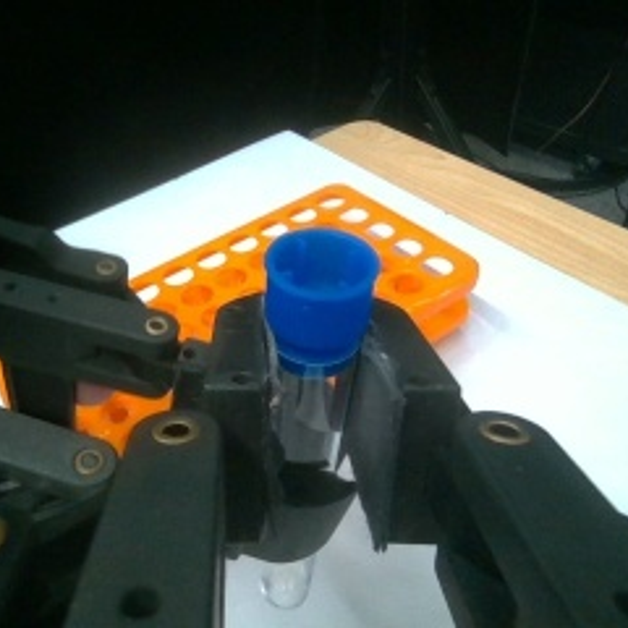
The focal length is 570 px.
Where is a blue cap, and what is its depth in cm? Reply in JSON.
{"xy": [323, 262], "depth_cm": 7.2}
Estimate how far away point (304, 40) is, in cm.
133.6
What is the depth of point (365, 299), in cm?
6.9
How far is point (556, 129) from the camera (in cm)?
138.5
